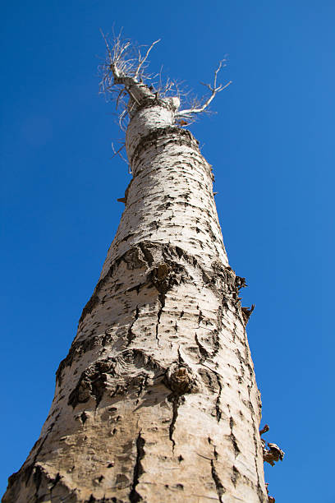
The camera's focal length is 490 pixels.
Comparing the knot on trunk at (271, 450) with the surface at (207, 371), the object at greater depth is the knot on trunk at (271, 450).
Between the surface at (126, 360) and the surface at (175, 243), the nearer to the camera turns out to be the surface at (126, 360).
Given the surface at (137, 269) and the dark bark knot at (116, 376), the farther one from the lens is the surface at (137, 269).
The distance of the dark bark knot at (116, 376) from the surface at (126, 360) is about 2.3 centimeters.
